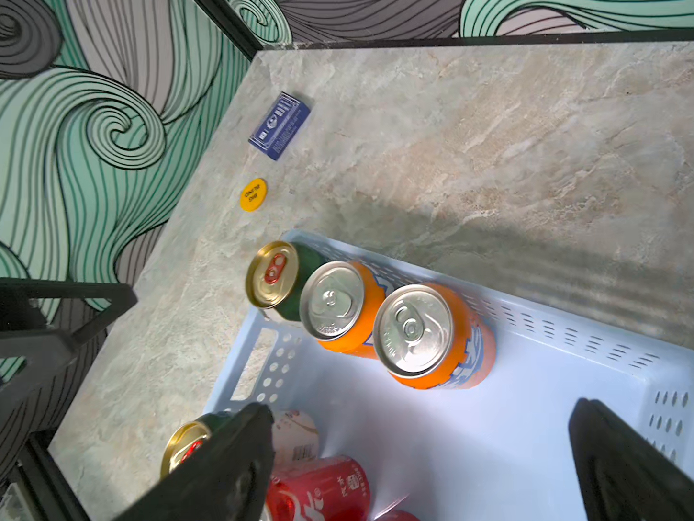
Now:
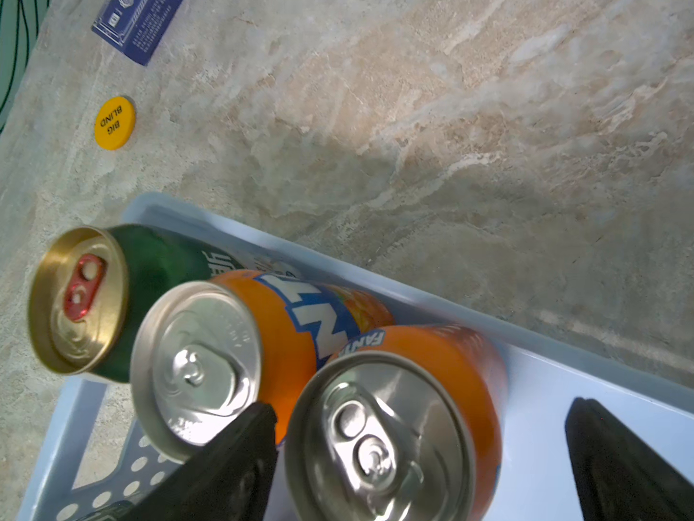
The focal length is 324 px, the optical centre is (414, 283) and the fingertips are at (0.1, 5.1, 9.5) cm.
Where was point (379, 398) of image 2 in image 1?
[416, 305]
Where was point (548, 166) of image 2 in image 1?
[524, 217]
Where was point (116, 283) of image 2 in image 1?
[293, 266]
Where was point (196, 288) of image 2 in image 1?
[335, 264]
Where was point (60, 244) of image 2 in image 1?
[263, 253]
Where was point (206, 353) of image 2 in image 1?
[338, 292]
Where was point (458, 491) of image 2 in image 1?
[447, 341]
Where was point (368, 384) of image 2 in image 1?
[411, 300]
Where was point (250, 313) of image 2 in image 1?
[359, 275]
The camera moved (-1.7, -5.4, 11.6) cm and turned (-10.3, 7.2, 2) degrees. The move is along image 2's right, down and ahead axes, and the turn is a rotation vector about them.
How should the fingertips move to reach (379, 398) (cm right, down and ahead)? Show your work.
Same point in image 1: (416, 305)
Lens distortion: small
With the camera's turn undone = (416, 305) rotated by (10.3, -7.2, -2) degrees = (375, 247)
Disparity in y = 247 - 398 = -151 px
Pixels from centre = 247 - 283 = -36 px
Depth = (focal length * move down - pixels from centre * move ahead) / disparity = (324 * (-5.4) - (-36) * 11.6) / (-151) = (-1749.6 - (-417.6)) / (-151) = -1332 / (-151) = 8.8 cm
Right of the camera ~ -1.0 cm
Down from the camera ~ 2.9 cm
From the fingertips = (right, down, depth) - fingertips = (-1.0, 2.9, 8.8) - (0.1, 5.1, 9.5) = (-1.1, -2.2, -0.7) cm
Between the fingers? no
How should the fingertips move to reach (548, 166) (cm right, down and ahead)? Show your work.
Same point in image 1: (524, 217)
Lens distortion: small
With the camera's turn undone = (524, 217) rotated by (10.3, -7.2, -2) degrees = (481, 153)
Disparity in x = 481 - 548 = -67 px
Pixels from centre = 481 - 414 = 67 px
Depth = (focal length * move right - pixels from centre * move ahead) / disparity = (324 * (-1.7) - 67 * 11.6) / (-67) = (-550.8 - 777.2) / (-67) = -1328 / (-67) = 19.8 cm
Right of the camera ~ 8.2 cm
Down from the camera ~ -6.7 cm
From the fingertips = (right, down, depth) - fingertips = (8.2, -6.7, 19.8) - (0.1, 5.1, 9.5) = (8.1, -11.8, 10.3) cm
Between the fingers? no
